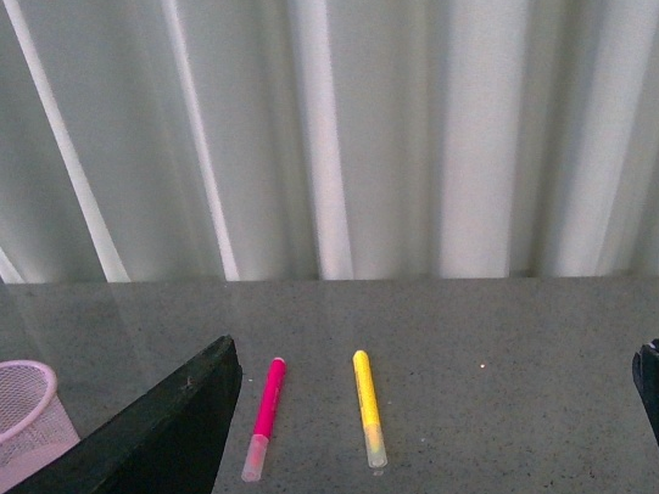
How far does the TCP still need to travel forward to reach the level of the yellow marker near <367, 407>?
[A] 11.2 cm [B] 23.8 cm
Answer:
[B]
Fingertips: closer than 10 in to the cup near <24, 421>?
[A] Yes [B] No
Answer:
[B]
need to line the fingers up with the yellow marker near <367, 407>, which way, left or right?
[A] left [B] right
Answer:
[A]
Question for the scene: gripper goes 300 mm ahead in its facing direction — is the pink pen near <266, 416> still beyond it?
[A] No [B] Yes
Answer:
[A]
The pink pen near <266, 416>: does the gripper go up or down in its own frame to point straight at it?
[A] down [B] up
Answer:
[A]
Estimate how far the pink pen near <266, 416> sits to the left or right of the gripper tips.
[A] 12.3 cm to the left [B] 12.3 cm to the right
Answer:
[A]
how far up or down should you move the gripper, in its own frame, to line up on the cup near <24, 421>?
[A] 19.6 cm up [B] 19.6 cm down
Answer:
[B]
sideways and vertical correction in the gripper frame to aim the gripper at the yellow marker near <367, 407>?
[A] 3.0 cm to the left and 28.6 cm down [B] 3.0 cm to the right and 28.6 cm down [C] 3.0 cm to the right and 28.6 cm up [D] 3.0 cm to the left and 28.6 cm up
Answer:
[A]
